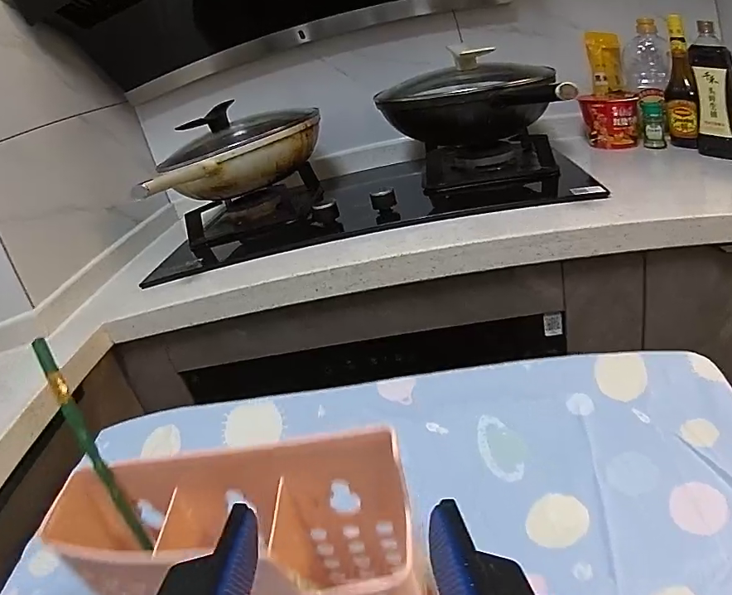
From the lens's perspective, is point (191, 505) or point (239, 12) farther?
point (239, 12)

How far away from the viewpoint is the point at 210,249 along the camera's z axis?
0.872 metres

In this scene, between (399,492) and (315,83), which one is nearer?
(399,492)

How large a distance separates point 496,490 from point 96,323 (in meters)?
0.659

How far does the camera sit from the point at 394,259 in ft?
2.115

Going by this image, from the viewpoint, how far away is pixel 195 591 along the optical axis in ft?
0.253

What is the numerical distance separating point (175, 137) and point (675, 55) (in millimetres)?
1146

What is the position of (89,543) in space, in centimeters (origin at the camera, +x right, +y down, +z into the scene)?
(-15.7, 13.2, 23.4)

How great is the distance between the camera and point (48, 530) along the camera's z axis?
210 millimetres

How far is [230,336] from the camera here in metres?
0.729

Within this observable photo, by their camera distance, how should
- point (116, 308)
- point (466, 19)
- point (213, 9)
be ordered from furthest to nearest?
point (466, 19)
point (213, 9)
point (116, 308)

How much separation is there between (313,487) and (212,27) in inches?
40.73

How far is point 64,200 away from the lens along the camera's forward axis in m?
0.863

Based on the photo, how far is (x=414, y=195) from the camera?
847 mm

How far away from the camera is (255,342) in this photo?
731 mm

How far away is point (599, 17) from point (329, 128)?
0.689 metres

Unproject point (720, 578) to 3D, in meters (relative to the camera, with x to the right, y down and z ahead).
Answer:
(0.228, 0.162, 0.229)
